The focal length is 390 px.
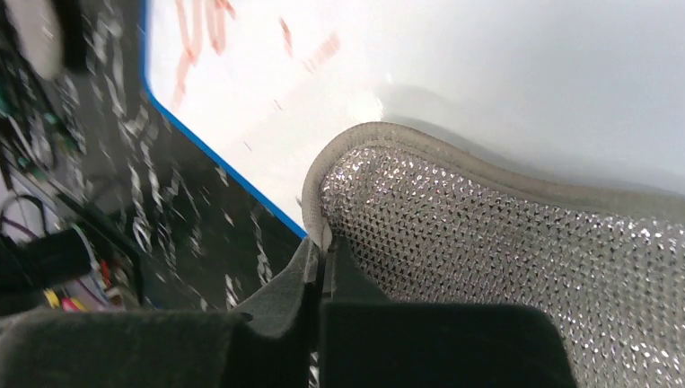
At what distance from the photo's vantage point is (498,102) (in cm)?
13.6

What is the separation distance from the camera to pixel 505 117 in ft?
0.45

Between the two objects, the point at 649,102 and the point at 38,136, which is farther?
the point at 38,136

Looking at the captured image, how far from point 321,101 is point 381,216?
7.7cm

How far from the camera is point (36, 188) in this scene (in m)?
0.54

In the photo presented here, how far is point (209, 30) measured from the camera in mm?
216

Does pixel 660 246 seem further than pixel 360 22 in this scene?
No

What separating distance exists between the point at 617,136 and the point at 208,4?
0.20m

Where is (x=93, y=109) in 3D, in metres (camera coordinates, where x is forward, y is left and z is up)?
(0.351, 0.224, 0.077)

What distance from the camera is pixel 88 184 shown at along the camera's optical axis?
0.42 meters

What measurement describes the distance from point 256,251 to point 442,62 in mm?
174

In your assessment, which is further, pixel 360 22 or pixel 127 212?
pixel 127 212

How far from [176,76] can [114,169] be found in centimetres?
16.4

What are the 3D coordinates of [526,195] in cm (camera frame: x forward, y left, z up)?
(12.3, -5.9, 0.0)

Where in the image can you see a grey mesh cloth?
(522, 274)

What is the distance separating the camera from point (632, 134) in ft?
0.38

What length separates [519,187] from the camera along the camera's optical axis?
125mm

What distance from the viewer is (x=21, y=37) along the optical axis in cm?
35.4
